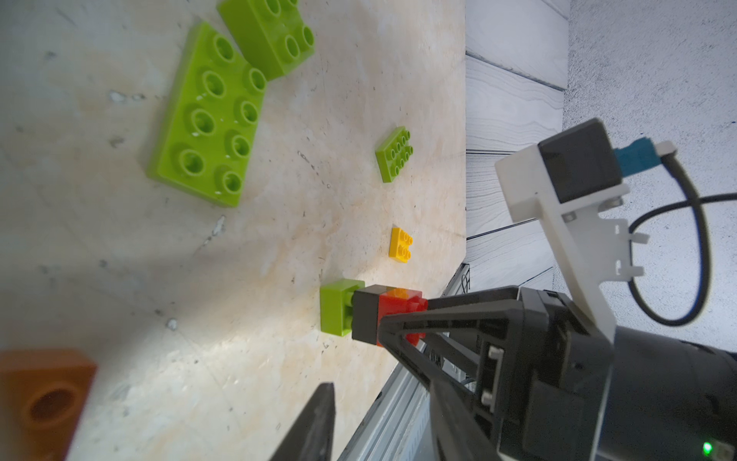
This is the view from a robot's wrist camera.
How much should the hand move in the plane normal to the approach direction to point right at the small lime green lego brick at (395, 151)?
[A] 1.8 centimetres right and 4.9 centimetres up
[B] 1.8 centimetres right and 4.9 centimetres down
[A] 1.8 centimetres right and 4.9 centimetres up
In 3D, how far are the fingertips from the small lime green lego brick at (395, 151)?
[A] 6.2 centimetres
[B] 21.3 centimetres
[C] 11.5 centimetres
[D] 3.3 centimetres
[B] 21.3 centimetres
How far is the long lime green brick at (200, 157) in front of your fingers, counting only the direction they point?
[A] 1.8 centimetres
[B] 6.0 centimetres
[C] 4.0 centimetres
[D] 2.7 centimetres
[C] 4.0 centimetres
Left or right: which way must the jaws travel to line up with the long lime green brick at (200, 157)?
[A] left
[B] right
[A] left
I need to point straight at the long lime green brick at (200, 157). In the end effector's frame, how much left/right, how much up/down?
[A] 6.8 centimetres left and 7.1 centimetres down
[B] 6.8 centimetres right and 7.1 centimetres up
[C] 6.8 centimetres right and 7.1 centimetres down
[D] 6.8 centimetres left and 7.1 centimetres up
[D] 6.8 centimetres left and 7.1 centimetres up
